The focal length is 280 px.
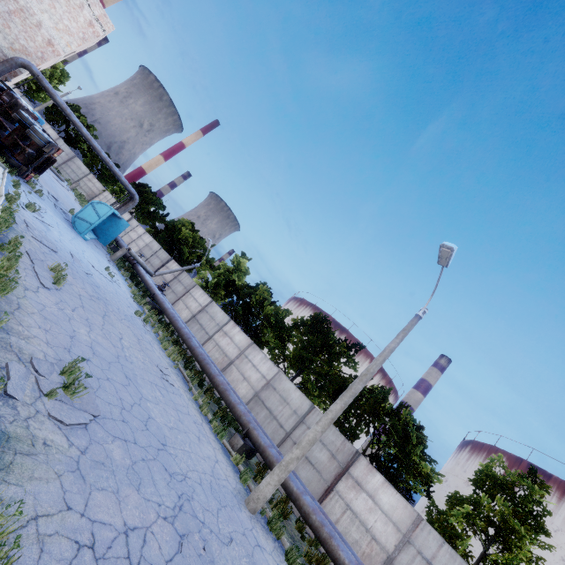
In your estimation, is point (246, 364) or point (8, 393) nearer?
point (8, 393)

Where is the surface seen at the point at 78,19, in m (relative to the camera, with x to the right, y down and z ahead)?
(-15.86, -20.38, 21.92)

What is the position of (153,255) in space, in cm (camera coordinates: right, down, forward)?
(-1346, -280, 2941)

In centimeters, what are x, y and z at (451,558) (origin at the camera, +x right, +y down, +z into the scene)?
(588, 959, 982)

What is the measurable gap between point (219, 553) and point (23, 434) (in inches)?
168

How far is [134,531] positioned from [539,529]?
15.3 m

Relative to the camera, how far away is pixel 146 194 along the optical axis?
4503cm

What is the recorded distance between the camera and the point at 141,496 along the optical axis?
4977 millimetres

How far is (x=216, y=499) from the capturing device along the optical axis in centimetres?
723

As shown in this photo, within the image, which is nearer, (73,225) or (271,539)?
(271,539)

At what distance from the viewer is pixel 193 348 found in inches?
617

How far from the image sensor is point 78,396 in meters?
5.37

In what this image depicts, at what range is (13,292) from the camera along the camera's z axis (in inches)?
256

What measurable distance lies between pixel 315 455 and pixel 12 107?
1028 inches

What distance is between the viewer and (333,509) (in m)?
11.7

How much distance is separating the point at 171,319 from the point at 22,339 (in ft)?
41.1

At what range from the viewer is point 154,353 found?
12648mm

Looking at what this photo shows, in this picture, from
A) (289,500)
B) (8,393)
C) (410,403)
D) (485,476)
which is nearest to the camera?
(8,393)

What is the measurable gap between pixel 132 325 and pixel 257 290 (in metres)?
15.2

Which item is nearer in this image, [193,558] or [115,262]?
[193,558]

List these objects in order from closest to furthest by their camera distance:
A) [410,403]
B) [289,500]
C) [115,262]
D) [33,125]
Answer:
1. [289,500]
2. [33,125]
3. [115,262]
4. [410,403]

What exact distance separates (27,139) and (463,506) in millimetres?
29953

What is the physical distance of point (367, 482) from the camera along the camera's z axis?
11.9m
